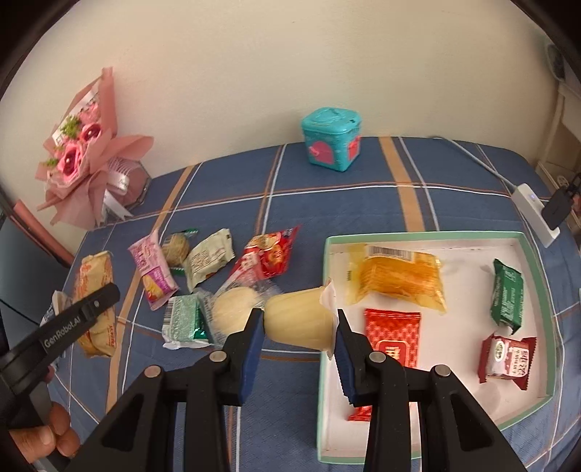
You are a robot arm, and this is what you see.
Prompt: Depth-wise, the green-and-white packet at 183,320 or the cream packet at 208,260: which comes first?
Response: The green-and-white packet

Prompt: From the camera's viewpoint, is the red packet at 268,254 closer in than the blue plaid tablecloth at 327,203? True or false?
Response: True

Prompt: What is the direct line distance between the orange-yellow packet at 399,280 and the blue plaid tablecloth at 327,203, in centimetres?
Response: ~15.9 cm

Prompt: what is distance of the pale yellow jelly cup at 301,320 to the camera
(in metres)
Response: ~0.104 m

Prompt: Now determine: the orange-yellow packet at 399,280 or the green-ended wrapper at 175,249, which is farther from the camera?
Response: The green-ended wrapper

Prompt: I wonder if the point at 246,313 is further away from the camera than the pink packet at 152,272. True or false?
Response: False

